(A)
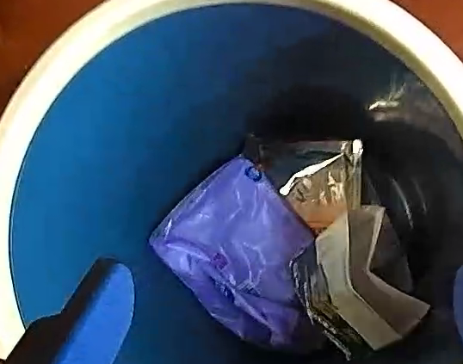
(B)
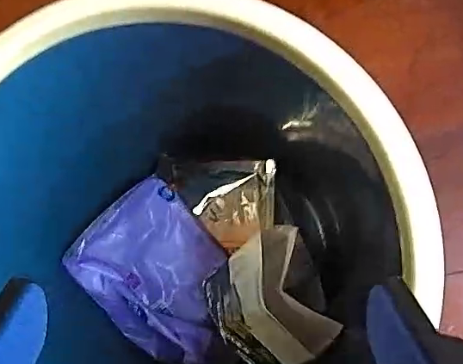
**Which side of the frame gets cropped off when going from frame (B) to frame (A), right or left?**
right

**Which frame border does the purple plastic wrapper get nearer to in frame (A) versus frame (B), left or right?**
right

